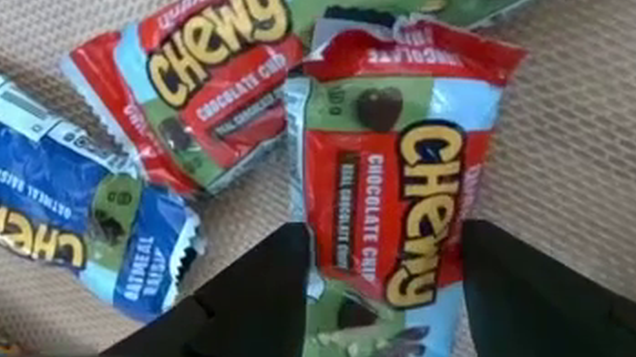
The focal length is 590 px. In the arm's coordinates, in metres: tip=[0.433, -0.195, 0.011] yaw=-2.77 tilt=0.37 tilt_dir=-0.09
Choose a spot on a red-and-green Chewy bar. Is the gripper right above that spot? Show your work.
Red-and-green Chewy bar: at (390, 208)
Spot straight below the gripper: (391, 250)
Offset right in the image ≈ 0.002 m
Offset up in the image ≈ 0.011 m
Image right, in the arm's axes = (cos(yaw), sin(yaw)) = (cos(-2.77), sin(-2.77)) = (-0.932, -0.363)
Image up, in the arm's axes = (-sin(yaw), cos(yaw)) = (0.363, -0.932)
Move = offset right * image right + offset up * image up = 0.002 * (-0.932, -0.363) + 0.011 * (0.363, -0.932) = (0.002, -0.011) m
Goal = tip + move = (0.433, -0.195) + (0.002, -0.011) = (0.435, -0.206) m
Distance to move = sqrt(0.002^2 + (-0.011)^2) = 0.011 m
Lined up (within 0.02 m)? 0.011 < 0.02, so yes
